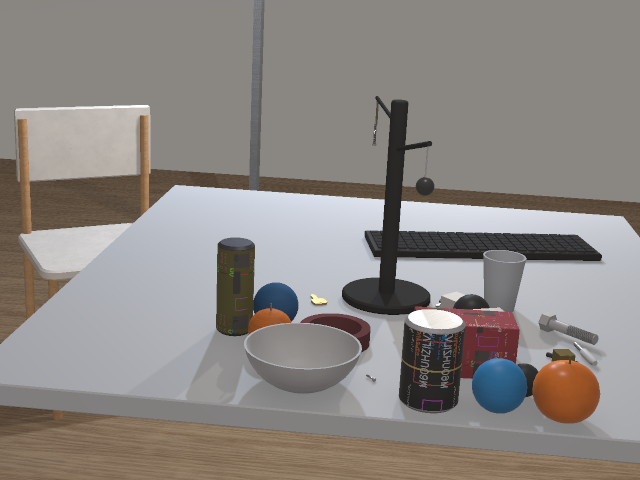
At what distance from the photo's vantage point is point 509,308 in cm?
149.8

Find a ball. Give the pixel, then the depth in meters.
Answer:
(277, 299), 1.360 meters

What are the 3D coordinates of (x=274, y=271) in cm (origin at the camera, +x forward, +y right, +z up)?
(164.4, -7.9, -5.5)

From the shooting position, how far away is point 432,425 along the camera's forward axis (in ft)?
3.714

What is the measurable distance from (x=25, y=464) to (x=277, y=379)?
1620 mm

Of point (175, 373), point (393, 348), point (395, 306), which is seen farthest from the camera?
point (395, 306)

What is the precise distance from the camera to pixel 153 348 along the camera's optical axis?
1303 mm

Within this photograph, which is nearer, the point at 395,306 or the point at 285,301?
the point at 285,301

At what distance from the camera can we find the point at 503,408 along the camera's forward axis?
3.733 feet

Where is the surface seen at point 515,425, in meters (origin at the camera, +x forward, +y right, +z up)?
(1.135, 0.234, -0.222)

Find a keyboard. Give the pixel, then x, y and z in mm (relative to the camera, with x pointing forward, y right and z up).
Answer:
[484, 242], at (1816, 315, -5)

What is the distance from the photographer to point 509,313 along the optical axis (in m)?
1.289

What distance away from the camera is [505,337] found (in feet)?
4.061

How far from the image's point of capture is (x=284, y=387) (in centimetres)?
116.7

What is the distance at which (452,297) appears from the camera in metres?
1.456

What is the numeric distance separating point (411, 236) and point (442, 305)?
38.9 centimetres

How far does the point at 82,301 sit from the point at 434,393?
23.74 inches

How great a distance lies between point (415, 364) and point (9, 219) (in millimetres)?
3992

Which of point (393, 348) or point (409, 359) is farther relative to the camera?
point (393, 348)
